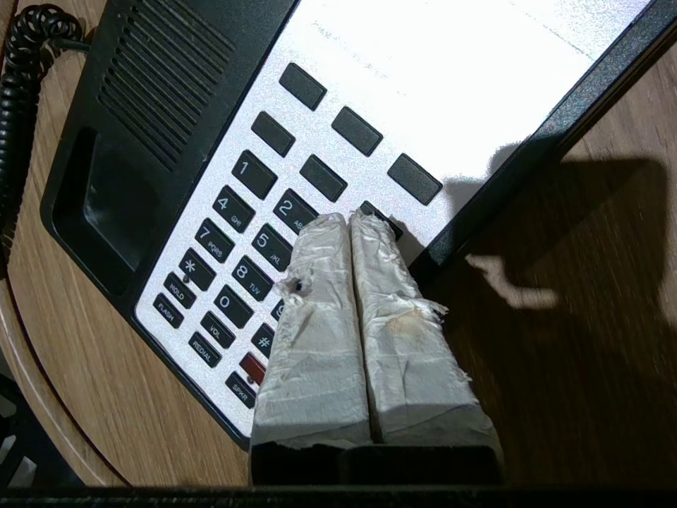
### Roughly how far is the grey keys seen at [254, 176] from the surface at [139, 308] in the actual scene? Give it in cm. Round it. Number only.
8

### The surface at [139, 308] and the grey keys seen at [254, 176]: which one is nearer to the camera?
grey keys seen at [254, 176]

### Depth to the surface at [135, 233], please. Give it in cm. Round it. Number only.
19

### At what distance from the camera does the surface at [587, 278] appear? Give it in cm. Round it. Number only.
16

